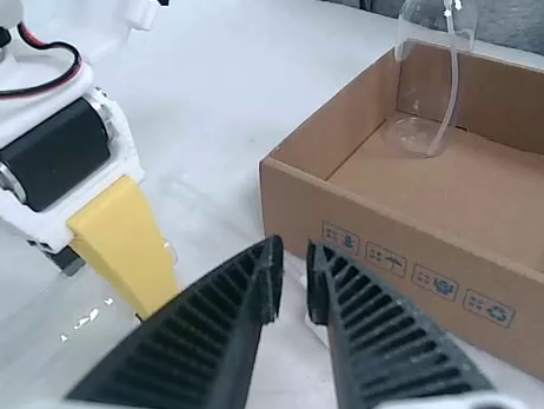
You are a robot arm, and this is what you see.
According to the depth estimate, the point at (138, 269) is 18.9 centimetres from the camera.
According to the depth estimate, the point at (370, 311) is 10.6 centimetres from the camera.
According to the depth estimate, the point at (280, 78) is 39.2 centimetres from the camera.
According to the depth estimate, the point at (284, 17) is 46.8 centimetres from the camera.
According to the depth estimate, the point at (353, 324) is 10.3 centimetres from the camera.
